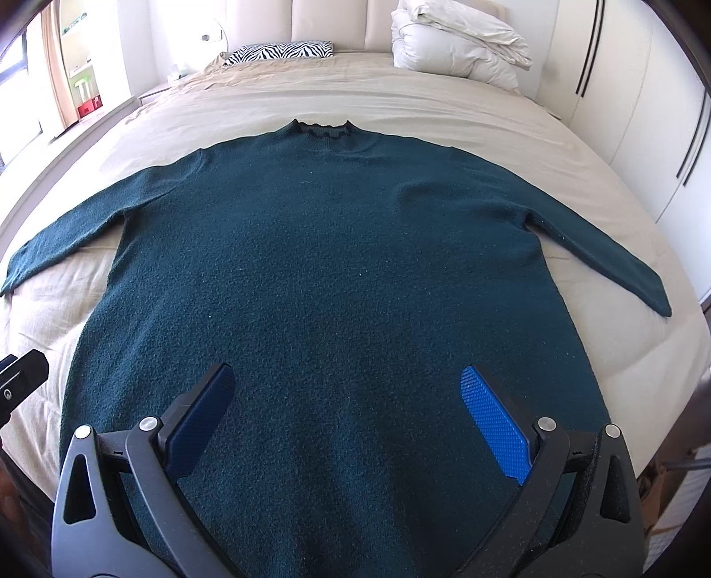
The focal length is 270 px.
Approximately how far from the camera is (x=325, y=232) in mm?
278

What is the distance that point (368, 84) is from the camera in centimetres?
69.9

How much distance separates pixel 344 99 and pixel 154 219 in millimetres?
537

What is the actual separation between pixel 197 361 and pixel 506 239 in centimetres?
34.3

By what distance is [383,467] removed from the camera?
14.5 centimetres

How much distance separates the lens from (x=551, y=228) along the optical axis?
293 mm

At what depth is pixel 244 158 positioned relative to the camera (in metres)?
0.362

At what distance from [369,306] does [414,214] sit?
0.431 feet

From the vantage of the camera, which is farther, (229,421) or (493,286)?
(493,286)

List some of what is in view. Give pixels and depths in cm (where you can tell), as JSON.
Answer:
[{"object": "rolled white duvet", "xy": [458, 45]}, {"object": "zebra-print pillow", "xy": [280, 51]}, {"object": "dark teal knit sweater", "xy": [338, 267], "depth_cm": 25.4}]

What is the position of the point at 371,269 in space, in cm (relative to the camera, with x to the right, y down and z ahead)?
(2.1, -1.7, 25.6)

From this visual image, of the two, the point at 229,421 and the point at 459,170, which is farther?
the point at 459,170

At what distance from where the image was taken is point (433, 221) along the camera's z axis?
0.295 m

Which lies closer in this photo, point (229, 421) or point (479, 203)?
point (229, 421)

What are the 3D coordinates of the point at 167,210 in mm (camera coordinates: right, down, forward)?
(-236, -101, 293)

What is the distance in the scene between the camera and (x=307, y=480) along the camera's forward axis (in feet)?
0.459

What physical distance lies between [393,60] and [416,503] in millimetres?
1683

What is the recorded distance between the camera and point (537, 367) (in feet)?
0.665
